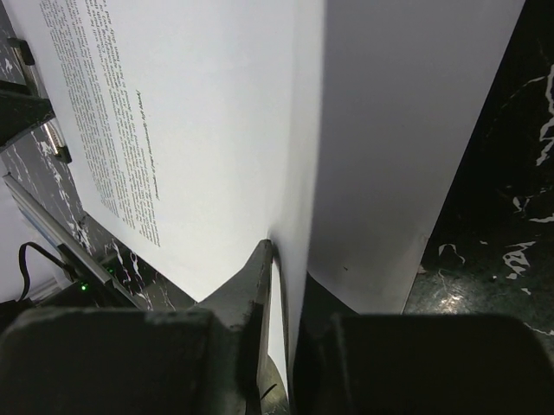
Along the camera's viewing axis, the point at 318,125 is 13.1 centimeters out.
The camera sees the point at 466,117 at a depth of 9.7 centimeters.
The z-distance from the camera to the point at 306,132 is 13.5 centimeters.
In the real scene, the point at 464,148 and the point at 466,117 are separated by 0.9 centimeters, point to point.
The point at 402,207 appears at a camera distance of 12.5 centimeters.
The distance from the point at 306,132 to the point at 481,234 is 7.2 centimeters.
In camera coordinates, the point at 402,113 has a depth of 11.3 centimeters.
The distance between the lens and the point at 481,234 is 9.6 centimeters.
